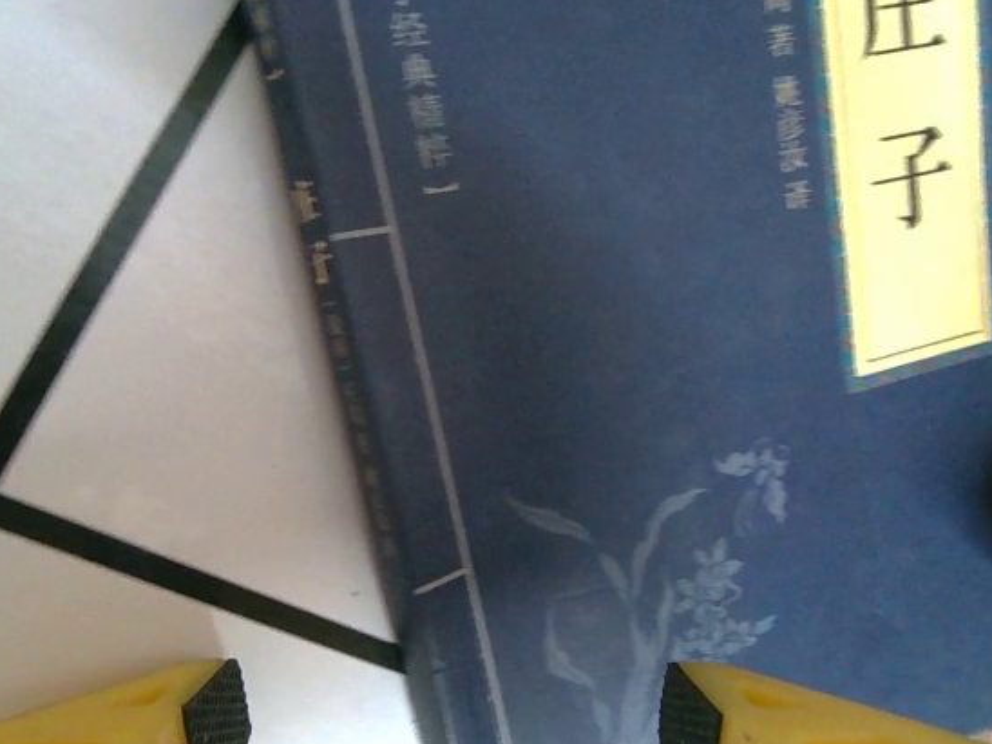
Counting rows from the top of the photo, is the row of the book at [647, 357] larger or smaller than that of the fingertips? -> The row number is smaller for the book at [647, 357].
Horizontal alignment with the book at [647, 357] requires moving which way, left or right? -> Right.
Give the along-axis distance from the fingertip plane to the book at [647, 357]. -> Close to 3.6 centimeters.
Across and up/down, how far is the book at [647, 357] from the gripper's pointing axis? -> The gripper should go 3.0 centimeters to the right and 3.4 centimeters up.
